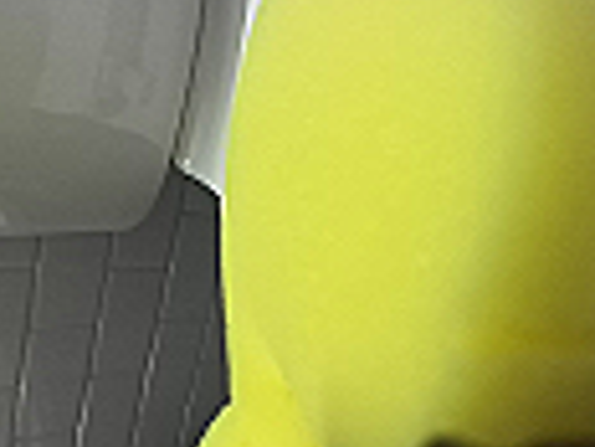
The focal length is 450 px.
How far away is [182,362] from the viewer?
2.251 ft

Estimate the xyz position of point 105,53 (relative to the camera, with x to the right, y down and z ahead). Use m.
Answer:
(-0.137, -0.121, 0.322)

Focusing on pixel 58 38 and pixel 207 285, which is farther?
pixel 207 285

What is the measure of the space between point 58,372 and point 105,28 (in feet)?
1.503

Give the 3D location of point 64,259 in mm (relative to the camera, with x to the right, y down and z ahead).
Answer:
(-283, 44, 544)

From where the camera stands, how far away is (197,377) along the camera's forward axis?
2.330 feet

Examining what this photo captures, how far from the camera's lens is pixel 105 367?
615 millimetres

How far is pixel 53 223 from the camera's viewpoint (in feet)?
1.220

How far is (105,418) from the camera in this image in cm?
64.0

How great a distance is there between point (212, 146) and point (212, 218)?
0.963ft

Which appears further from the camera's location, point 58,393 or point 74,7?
point 58,393

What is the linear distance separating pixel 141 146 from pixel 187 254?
29.3 cm

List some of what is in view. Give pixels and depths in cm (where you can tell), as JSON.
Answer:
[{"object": "dark floor", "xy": [48, 357], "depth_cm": 56.7}, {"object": "sponge", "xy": [484, 202]}, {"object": "white toilet", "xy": [23, 115], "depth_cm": 30.7}]

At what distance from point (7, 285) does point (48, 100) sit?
0.998 ft

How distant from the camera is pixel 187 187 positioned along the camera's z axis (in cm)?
60.5

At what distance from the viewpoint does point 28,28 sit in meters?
0.290

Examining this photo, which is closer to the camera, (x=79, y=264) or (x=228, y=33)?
(x=228, y=33)

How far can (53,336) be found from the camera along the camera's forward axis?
563 millimetres
